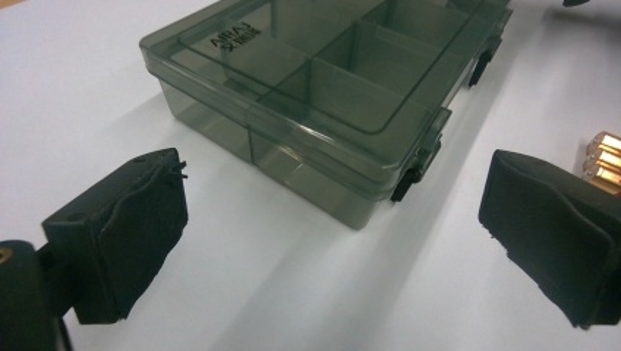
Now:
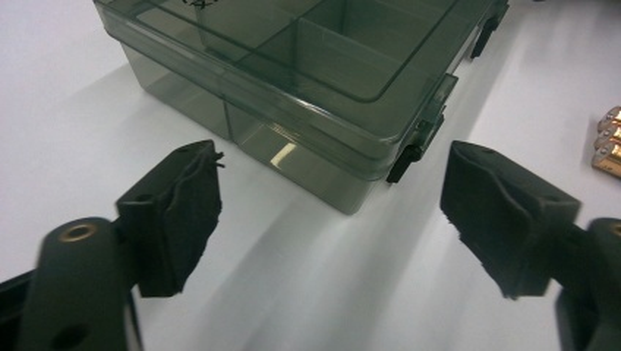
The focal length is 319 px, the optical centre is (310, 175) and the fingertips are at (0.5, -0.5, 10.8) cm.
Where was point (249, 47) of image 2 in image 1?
[270, 85]
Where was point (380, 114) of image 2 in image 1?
[383, 145]
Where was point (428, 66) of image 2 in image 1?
[426, 100]
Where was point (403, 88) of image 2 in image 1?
[403, 121]
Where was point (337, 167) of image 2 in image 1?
[346, 188]
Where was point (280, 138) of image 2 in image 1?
[295, 162]
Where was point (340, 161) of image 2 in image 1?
[348, 183]
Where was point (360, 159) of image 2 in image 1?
[366, 182]
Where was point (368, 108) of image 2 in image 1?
[373, 140]
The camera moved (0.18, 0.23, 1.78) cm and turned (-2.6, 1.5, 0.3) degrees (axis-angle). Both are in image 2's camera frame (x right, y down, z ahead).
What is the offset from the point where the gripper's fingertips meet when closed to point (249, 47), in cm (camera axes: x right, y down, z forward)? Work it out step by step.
Match in image 1: (270, 85)
Lens distortion: small
Without the rotation = (270, 85) rotated by (2.6, -1.5, -0.3) degrees = (260, 69)
Disparity in y = 69 - 47 = 22 px
Pixels from centre = 69 - 175 = -106 px
Depth = (focal length * move down - pixels from centre * move ahead) / disparity = (319 * 0.23 - (-106) * 1.78) / 22 = (73.37 - (-188.68)) / 22 = 262.05 / 22 = 11.9 cm
Right of the camera = (x - centre x) * depth / focal length = (249 - 310) * 11.9 / 319 = -2.3 cm
Down from the camera = (y - centre y) * depth / focal length = (47 - 175) * 11.9 / 319 = -4.8 cm
From the fingertips = (right, down, depth) - fingertips = (-2.3, -4.8, 11.9) - (0.5, -0.5, 10.8) = (-2.8, -4.3, 1.1) cm
Would the fingertips close on that exact spot? no
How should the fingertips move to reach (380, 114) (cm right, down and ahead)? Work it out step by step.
Match in image 1: (383, 145)
Lens distortion: small
Without the rotation = (383, 145) rotated by (2.6, -1.5, -0.3) degrees = (374, 130)
Disparity in y = 130 - 114 = 16 px
Pixels from centre = 130 - 175 = -45 px
Depth = (focal length * move down - pixels from centre * move ahead) / disparity = (319 * 0.23 - (-45) * 1.78) / 16 = (73.37 - (-80.1)) / 16 = 153.47 / 16 = 9.6 cm
Right of the camera = (x - centre x) * depth / focal length = (380 - 310) * 9.6 / 319 = 2.1 cm
Down from the camera = (y - centre y) * depth / focal length = (114 - 175) * 9.6 / 319 = -1.8 cm
From the fingertips = (right, down, depth) - fingertips = (2.1, -1.8, 9.6) - (0.5, -0.5, 10.8) = (1.6, -1.3, -1.2) cm
Would the fingertips close on that exact spot? maybe
